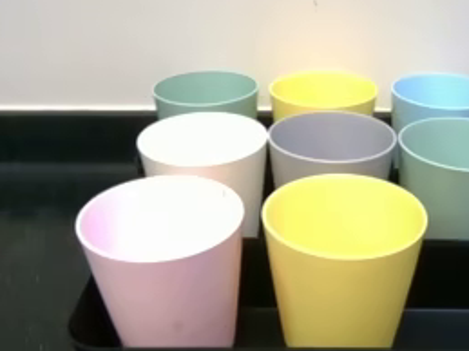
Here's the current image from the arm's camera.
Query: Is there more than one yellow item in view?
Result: Yes, there are two.
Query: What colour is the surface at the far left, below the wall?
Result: Black
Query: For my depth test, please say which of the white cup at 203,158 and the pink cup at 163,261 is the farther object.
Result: white cup
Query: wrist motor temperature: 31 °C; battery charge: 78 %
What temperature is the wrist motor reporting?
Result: The wrist motor is reporting 31 °C.
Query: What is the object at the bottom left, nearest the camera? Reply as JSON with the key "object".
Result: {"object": "pink cup"}
